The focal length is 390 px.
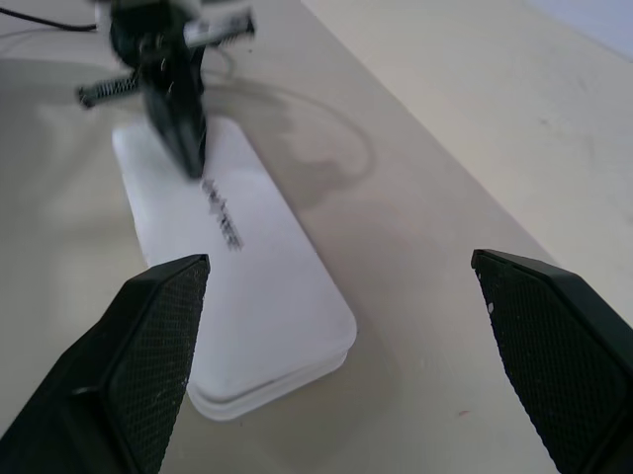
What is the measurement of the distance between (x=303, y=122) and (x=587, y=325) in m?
0.292

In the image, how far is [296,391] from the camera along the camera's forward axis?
0.613 ft

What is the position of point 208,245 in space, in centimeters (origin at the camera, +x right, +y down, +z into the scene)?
(-6.1, 0.5, 22.9)

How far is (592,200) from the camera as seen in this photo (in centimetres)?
33.7

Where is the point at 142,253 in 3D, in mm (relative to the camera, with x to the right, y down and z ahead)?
(-98, 10, 227)

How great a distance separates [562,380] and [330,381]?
0.136 meters

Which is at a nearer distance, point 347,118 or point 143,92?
point 143,92

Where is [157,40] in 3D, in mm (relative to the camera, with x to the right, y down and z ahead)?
(-94, -120, 237)

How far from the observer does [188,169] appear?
0.251 meters

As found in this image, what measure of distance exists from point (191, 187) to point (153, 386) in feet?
0.663

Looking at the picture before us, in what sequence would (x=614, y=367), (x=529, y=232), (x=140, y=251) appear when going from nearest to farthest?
(x=614, y=367)
(x=140, y=251)
(x=529, y=232)

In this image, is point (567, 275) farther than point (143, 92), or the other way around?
point (143, 92)

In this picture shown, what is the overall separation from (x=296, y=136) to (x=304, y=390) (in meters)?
0.199

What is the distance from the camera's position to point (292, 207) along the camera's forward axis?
26.0cm

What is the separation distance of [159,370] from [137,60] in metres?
0.232

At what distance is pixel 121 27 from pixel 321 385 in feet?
0.775

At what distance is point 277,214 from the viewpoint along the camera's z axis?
24.4 centimetres

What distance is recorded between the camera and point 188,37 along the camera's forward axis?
0.797ft

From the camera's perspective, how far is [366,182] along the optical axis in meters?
0.291

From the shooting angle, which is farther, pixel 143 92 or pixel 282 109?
pixel 282 109

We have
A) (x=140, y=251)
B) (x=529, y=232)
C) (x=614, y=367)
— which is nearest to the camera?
(x=614, y=367)

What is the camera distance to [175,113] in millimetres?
239

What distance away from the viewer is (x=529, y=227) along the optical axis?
30.1 centimetres
